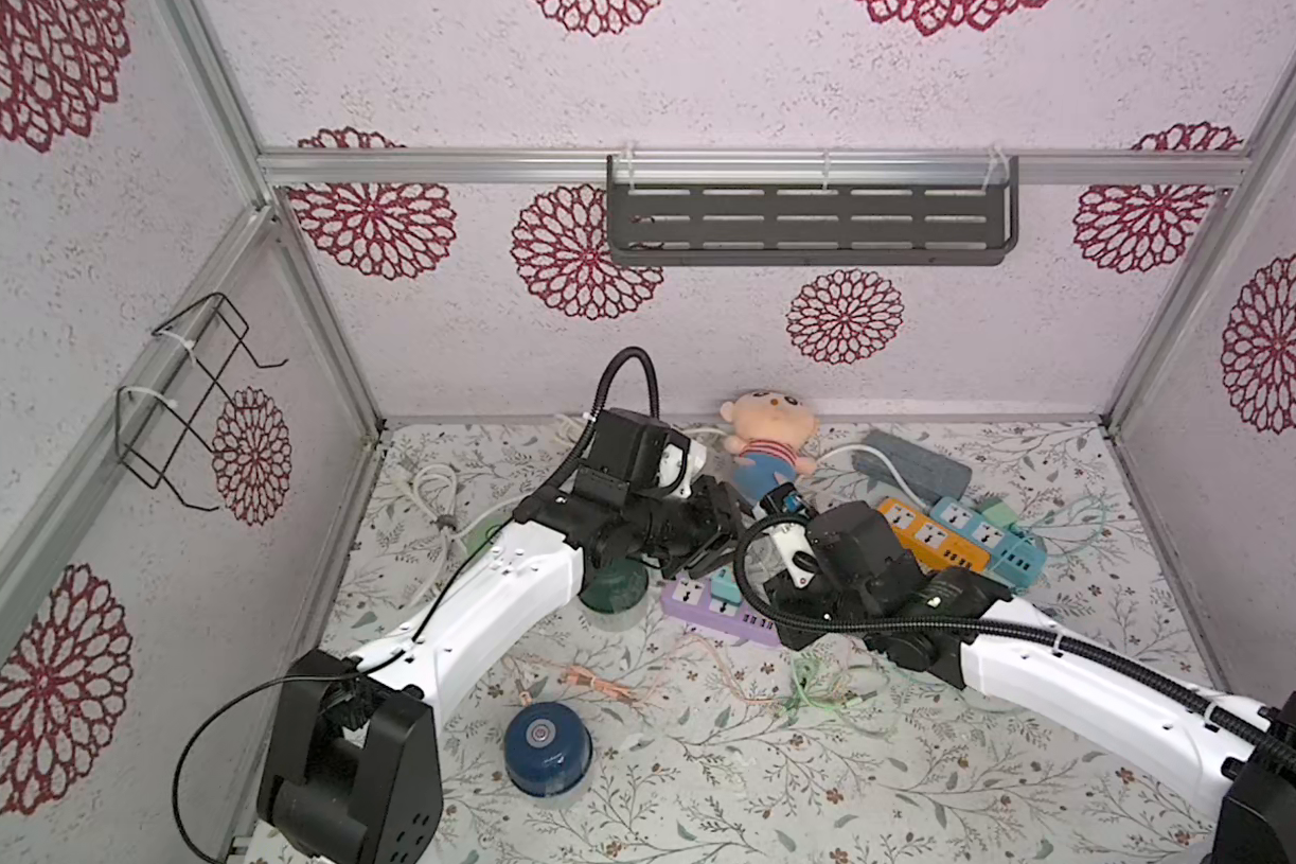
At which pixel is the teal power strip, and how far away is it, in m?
(1017, 558), 1.043 m
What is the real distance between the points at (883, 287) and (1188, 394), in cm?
46.4
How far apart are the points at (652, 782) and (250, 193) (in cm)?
84.4
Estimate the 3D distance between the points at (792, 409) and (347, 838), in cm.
82.4
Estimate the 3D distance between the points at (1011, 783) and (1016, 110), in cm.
77.0
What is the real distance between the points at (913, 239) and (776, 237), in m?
0.17
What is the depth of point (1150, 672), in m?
0.50
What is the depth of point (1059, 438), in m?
1.22
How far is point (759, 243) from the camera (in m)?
0.95
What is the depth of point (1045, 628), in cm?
55.1
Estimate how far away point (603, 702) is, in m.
0.94
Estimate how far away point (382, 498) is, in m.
1.15
